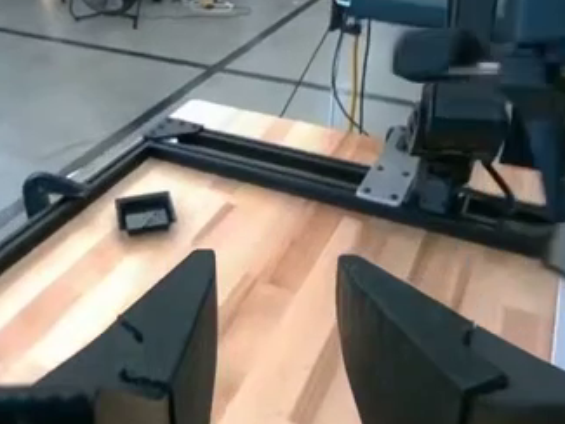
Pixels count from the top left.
distance camera the spot at pixel [312, 19]
Roughly is fine. -> 3867 millimetres
Please compare the spot at pixel [312, 58] and the spot at pixel [279, 141] and say which is nearer to the camera. -> the spot at pixel [279, 141]
Is the camera more than 300 millimetres away from the spot at pixel [211, 120]? (yes/no) -> yes
Which is farther away in this picture, the spot at pixel [312, 146] or the spot at pixel [171, 56]? -> the spot at pixel [171, 56]
Find the distance between the spot at pixel [421, 334] and the camera. Roughly is fine. -> 76 millimetres
Estimate the real-world distance between the spot at pixel [312, 19] and the spot at pixel [312, 146]. Roughly is fine. -> 3355 millimetres
Find the real distance, not the image one, between the spot at pixel [211, 120] and the spot at pixel [279, 141]. Roughly is fine. -> 112 millimetres
